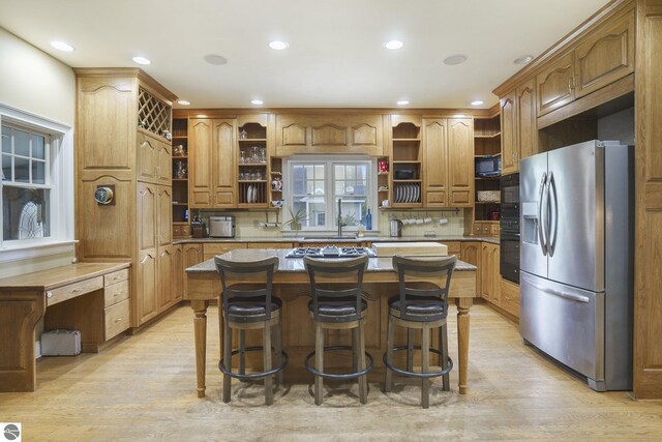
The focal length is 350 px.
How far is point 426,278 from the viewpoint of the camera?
220 cm

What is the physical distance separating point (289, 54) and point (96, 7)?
1493 millimetres

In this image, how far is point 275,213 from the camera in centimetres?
529

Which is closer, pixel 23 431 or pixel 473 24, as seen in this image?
pixel 23 431

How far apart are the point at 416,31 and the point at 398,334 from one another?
2.44 m

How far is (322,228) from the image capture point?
5305 mm

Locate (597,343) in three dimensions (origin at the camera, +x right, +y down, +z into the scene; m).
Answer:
(1.84, 0.84, 2.39)

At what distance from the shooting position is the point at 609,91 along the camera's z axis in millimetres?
2539

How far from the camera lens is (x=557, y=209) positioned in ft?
8.92

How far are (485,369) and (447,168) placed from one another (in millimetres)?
2972

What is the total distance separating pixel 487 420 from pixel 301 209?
3757 millimetres

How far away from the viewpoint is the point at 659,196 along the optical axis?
228cm

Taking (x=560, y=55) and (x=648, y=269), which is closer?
(x=648, y=269)

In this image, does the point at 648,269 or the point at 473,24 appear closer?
the point at 648,269

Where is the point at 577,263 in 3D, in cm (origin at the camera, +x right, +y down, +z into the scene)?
(180, 31, 252)

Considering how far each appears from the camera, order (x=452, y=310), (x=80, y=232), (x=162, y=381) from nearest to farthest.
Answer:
1. (x=162, y=381)
2. (x=80, y=232)
3. (x=452, y=310)

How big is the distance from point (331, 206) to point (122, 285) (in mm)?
2931

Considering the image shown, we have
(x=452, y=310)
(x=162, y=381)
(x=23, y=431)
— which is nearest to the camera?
(x=23, y=431)

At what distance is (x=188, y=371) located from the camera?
2.81 metres

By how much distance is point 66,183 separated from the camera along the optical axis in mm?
3451

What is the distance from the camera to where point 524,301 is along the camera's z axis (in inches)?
127

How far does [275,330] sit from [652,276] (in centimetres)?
259

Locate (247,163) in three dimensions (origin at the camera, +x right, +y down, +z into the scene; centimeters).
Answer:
(-121, -84, 502)
